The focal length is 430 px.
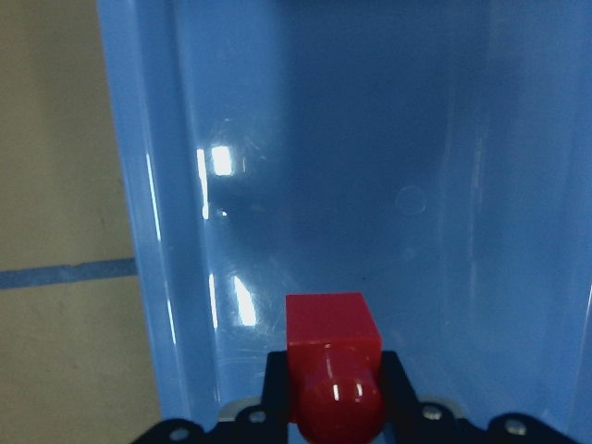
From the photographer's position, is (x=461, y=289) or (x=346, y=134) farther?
(x=461, y=289)

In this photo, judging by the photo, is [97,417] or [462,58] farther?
[97,417]

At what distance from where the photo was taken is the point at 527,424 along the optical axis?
10.4 cm

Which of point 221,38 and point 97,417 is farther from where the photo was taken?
point 97,417

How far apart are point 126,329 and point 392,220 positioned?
0.15 meters

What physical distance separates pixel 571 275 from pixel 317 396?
7.32 inches

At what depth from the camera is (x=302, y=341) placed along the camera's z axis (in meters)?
0.14

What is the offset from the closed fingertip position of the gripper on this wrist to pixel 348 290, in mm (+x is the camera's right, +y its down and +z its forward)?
(14, -21, 71)

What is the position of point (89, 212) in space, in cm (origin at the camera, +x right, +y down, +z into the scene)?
(-10.2, -0.6, 20.9)

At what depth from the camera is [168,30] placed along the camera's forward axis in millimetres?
183

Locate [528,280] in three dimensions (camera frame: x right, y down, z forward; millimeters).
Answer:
(128, 32, 238)

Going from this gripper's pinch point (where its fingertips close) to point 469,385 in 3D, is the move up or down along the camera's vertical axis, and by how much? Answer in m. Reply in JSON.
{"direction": "down", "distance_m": 0.039}

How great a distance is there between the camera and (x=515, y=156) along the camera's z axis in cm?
21.7

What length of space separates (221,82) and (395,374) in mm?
143

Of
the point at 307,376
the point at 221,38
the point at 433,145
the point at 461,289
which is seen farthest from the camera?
the point at 461,289

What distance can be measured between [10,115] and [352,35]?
16.0 cm

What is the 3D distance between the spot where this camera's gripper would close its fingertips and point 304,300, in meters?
0.03

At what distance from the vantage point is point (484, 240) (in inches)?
9.02

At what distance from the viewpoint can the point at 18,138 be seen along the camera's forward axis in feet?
0.65

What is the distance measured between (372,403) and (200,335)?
12.3 centimetres

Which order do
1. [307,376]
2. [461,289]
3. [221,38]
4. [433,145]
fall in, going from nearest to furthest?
[307,376] → [221,38] → [433,145] → [461,289]

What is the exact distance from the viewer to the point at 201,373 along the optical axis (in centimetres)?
22.4

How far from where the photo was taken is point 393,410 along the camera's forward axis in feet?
0.38

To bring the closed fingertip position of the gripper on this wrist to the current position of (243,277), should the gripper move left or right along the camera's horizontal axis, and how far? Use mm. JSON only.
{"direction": "left", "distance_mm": 41}

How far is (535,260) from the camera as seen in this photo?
235mm

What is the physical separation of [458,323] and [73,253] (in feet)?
0.69

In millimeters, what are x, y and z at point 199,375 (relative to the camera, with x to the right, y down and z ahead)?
(-52, 79, 223)
